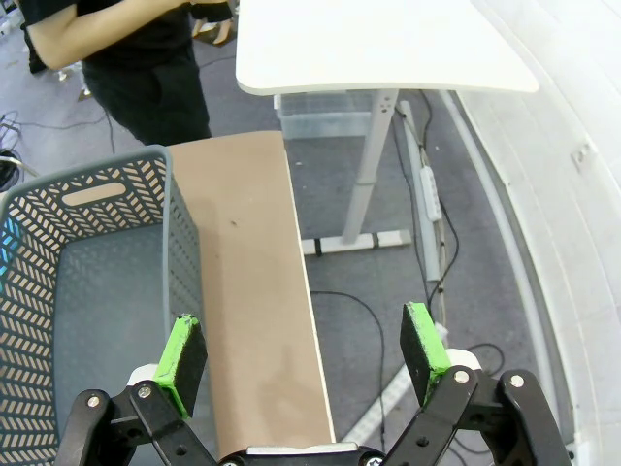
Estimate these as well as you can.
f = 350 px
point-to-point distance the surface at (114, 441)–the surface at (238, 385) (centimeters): 28
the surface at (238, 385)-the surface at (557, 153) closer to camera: surface at (238, 385)
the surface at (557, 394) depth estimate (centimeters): 93
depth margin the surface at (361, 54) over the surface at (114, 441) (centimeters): 48
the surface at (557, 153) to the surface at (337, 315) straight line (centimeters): 88
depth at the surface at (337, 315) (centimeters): 107
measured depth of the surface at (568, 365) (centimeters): 92
